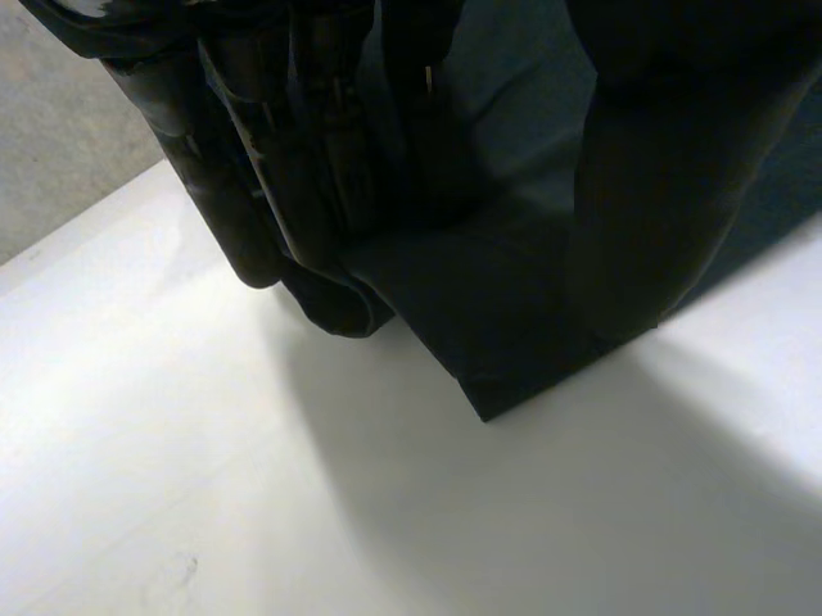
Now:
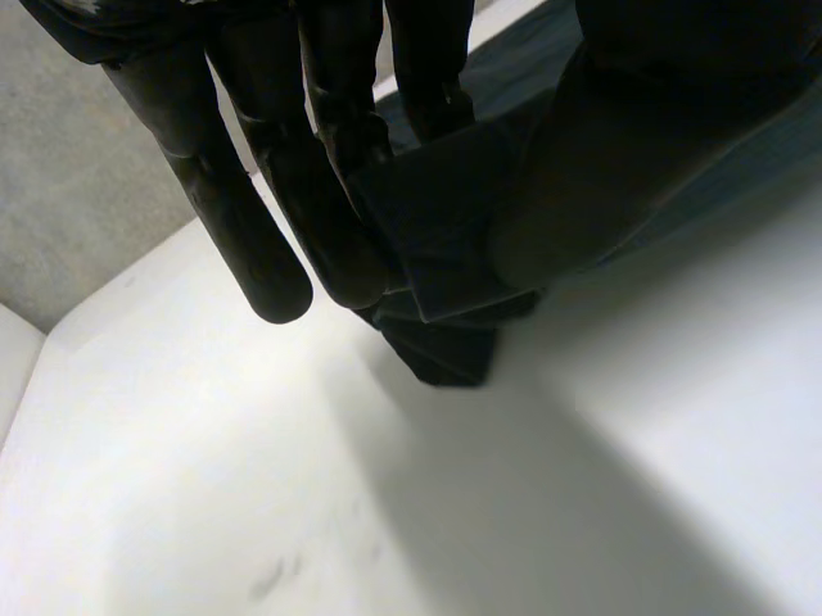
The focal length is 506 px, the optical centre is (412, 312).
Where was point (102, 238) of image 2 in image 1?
[5, 203]
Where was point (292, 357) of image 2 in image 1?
[175, 333]
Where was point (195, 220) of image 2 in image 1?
[122, 187]
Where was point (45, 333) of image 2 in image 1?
out of view
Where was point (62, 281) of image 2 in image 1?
out of view
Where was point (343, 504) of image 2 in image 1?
[189, 551]
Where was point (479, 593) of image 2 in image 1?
out of view
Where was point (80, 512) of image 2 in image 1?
out of view
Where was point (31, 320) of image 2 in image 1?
out of view
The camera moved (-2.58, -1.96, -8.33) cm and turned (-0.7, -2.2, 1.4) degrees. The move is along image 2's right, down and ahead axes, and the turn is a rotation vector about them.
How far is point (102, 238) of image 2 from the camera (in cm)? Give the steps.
In image 1: (5, 203)
Lens distortion: small
Corrected for the turn = (5, 203) rotated by (0.7, 2.2, -1.4) degrees = (33, 209)
Shift in x = 33 − 102 = -69 px
Pixels from centre = 33 − 412 = -379 px
Depth = (focal length × move right − pixels from centre × move ahead) ÷ shift = (506 × (-2.58) − (-379) × (-8.33)) ÷ (-69) = (-1305.48 − 3157.07) ÷ (-69) = -4462.55 ÷ (-69) = 64.7 cm
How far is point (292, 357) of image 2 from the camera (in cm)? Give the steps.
In image 1: (175, 333)
Lens distortion: small
Corrected for the turn = (175, 333) rotated by (0.7, 2.2, -1.4) degrees = (199, 332)
Shift in x = 199 − 292 = -93 px
Pixels from centre = 199 − 412 = -213 px
Depth = (focal length × move right − pixels from centre × move ahead) ÷ shift = (506 × (-2.58) − (-213) × (-8.33)) ÷ (-93) = (-1305.48 − 1774.29) ÷ (-93) = -3079.77 ÷ (-93) = 33.1 cm
